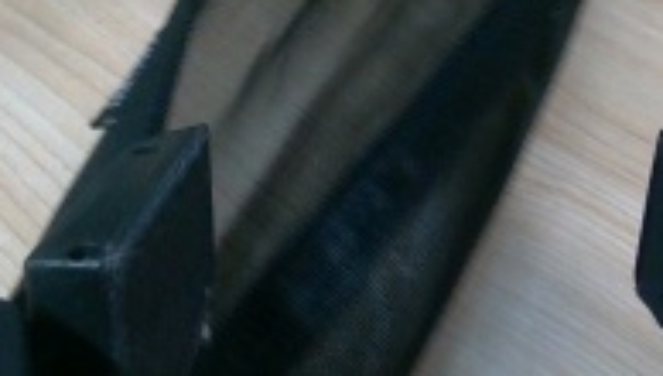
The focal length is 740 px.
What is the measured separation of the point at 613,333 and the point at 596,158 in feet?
0.17

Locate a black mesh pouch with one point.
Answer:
(384, 114)

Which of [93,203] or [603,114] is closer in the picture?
[93,203]

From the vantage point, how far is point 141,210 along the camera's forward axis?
0.256 ft

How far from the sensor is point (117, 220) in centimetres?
7.6

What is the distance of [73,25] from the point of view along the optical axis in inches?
9.55

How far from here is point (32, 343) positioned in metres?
0.07

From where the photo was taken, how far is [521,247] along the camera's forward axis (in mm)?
193

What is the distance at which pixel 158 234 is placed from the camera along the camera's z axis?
7.9cm

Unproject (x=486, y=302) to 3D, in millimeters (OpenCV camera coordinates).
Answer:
(39, 28, 185)

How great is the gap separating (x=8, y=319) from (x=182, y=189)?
25 mm

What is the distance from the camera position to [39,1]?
0.817 ft

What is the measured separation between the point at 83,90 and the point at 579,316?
0.16 meters

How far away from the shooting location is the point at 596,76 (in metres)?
0.22

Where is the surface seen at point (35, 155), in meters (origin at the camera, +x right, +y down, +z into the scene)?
(-0.085, -0.009, 0.214)
